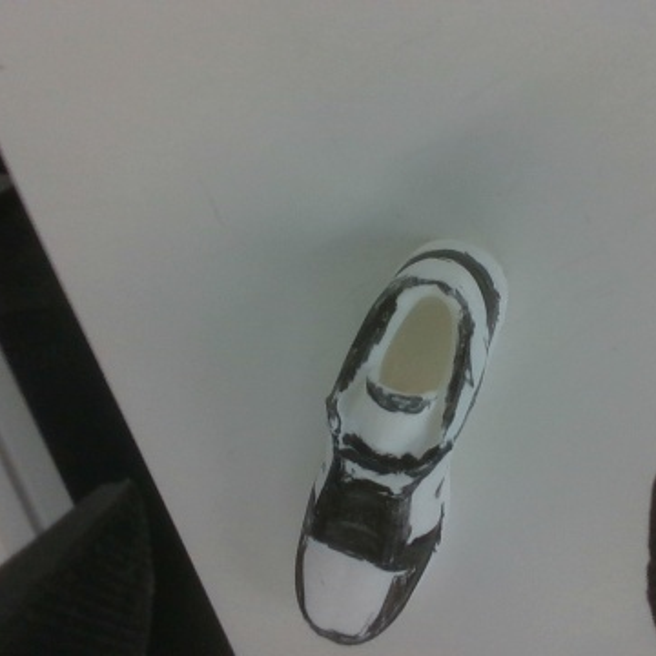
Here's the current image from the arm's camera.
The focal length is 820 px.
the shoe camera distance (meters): 0.269
